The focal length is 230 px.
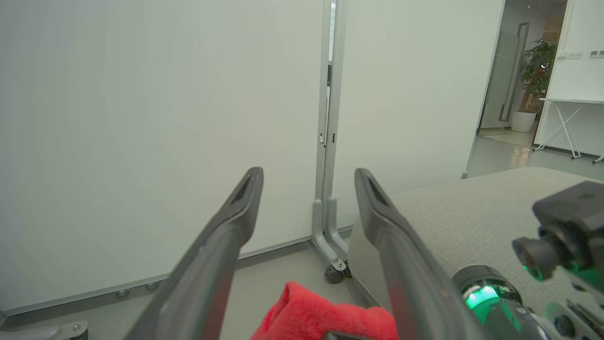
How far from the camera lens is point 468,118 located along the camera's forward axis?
3.939 ft

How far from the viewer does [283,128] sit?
30.14 inches

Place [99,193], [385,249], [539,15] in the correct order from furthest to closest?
[539,15] → [99,193] → [385,249]

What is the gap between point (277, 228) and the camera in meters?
0.860

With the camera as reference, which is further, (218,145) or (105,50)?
(218,145)

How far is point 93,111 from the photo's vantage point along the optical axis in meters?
0.529

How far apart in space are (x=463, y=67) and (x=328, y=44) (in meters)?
0.753

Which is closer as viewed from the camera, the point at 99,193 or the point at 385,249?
the point at 385,249

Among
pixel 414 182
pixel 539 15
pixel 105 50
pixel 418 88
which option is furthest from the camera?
pixel 539 15

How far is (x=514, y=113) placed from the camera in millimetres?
3962

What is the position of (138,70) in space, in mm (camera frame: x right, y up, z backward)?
(-402, 224, -548)

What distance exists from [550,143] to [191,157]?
4631mm

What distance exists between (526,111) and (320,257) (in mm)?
5029

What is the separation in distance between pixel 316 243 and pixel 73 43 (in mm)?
907

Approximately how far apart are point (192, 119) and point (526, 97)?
5.462 m

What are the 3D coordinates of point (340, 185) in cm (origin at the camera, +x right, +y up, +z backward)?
(15.4, -9.2, -94.1)

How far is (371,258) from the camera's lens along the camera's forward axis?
2.030ft

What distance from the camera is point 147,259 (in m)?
0.678

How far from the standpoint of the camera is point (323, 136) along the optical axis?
85.0cm

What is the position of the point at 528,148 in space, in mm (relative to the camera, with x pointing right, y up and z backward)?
(3356, 210, -3334)

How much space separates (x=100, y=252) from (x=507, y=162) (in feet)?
12.093

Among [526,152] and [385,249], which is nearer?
[385,249]

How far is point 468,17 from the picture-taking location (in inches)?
39.65
